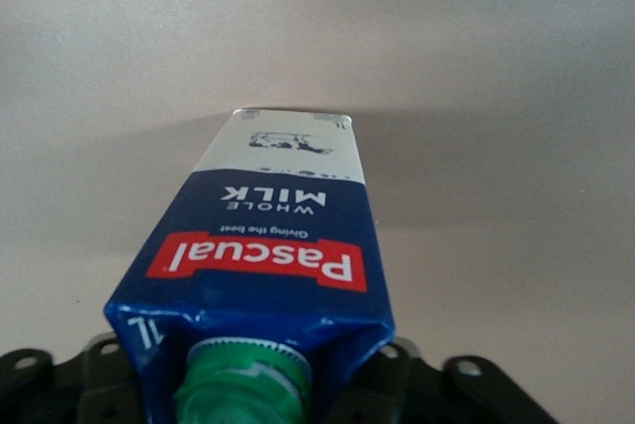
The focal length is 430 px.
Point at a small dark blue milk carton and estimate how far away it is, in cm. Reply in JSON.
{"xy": [251, 306], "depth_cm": 9.6}
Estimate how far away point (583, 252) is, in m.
0.29
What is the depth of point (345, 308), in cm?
9.6
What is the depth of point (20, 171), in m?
0.30
